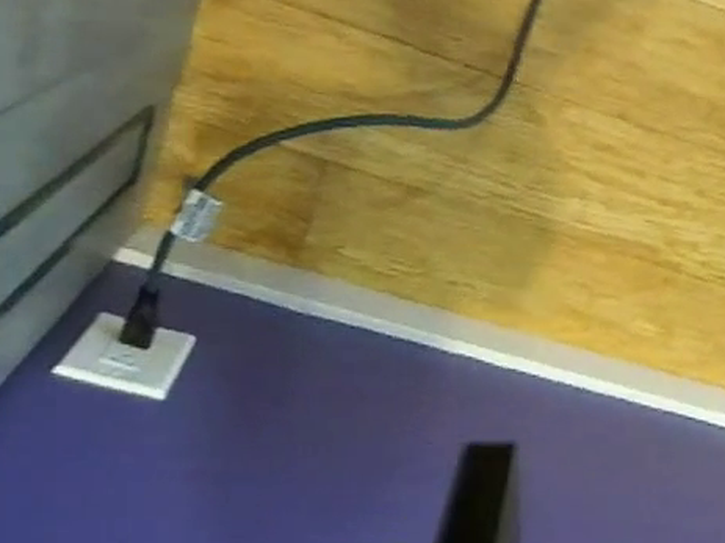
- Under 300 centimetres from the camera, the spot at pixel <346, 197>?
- yes
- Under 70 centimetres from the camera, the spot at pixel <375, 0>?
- no
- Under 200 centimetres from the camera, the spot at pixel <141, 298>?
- yes
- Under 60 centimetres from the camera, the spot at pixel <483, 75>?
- no
